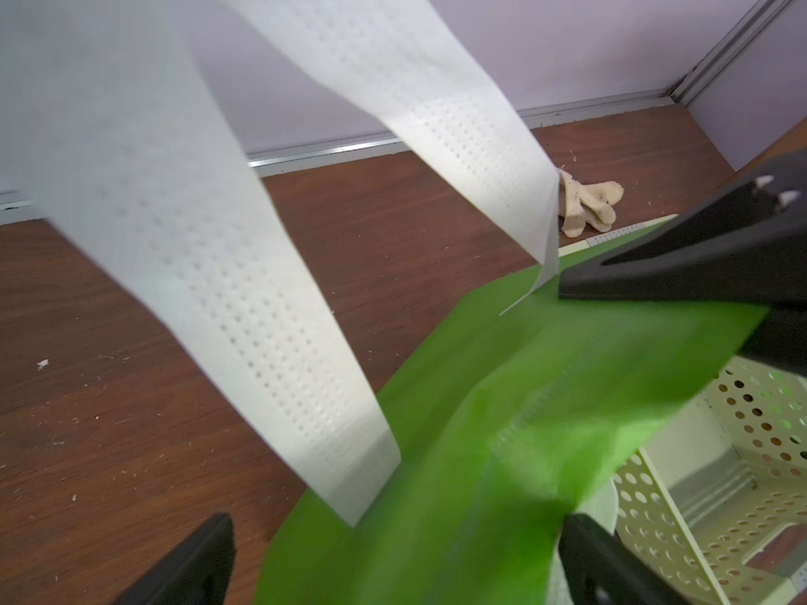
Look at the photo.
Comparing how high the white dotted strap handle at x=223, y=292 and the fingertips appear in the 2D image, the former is higher.
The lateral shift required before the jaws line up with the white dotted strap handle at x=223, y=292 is 31 mm left.
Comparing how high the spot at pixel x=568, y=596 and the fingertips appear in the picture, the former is lower.
